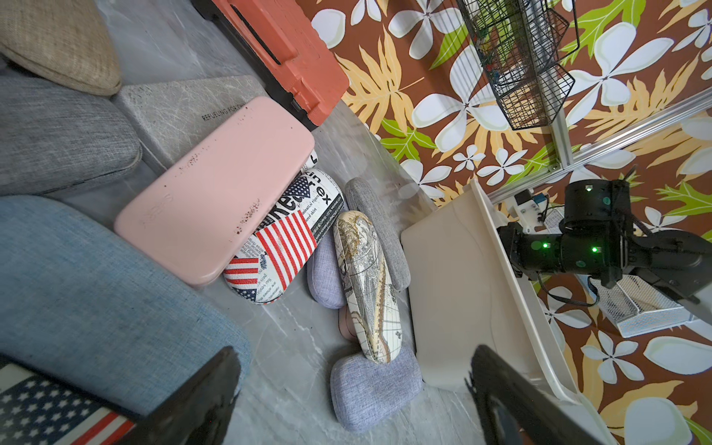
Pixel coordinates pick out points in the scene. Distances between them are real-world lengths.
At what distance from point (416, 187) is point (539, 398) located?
74.2 cm

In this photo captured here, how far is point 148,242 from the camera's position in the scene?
0.156m

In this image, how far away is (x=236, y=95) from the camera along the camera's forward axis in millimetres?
268

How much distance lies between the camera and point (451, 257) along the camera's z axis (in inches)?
16.36

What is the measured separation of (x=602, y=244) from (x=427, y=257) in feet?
0.768

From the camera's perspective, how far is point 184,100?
0.217m

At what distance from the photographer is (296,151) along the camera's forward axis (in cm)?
23.1

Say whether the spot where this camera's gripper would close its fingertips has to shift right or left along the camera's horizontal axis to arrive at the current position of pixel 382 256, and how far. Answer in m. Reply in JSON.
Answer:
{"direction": "right", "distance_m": 0.035}

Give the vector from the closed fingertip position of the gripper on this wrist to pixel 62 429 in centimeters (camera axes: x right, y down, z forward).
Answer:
(-12.3, 3.3, 1.0)

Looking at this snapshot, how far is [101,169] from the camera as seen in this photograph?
0.513 ft

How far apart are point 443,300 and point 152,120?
407 millimetres

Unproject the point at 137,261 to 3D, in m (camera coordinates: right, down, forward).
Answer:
(-0.126, 0.023, 0.145)

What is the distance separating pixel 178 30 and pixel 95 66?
0.179m

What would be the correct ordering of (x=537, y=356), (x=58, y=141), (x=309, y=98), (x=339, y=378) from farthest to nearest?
(x=309, y=98) > (x=537, y=356) > (x=339, y=378) > (x=58, y=141)

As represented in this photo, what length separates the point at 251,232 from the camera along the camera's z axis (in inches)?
7.81

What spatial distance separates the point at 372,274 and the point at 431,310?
0.188 m

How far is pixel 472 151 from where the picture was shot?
756 mm

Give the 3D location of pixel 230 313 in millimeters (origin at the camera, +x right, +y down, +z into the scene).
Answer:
(-103, 74, 209)

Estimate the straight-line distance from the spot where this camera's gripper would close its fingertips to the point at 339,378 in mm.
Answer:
171

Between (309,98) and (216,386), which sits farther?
(309,98)

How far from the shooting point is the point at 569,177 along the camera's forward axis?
0.776m

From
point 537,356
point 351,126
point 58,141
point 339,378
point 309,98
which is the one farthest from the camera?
point 351,126

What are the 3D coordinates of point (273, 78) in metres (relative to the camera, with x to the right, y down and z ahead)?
(-0.114, -0.187, 0.352)

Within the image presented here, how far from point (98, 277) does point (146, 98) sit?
13.4 cm

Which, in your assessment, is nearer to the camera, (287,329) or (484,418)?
(484,418)

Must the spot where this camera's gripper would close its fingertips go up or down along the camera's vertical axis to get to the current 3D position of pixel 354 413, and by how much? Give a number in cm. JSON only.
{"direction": "down", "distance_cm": 11.5}

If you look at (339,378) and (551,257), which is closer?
(339,378)
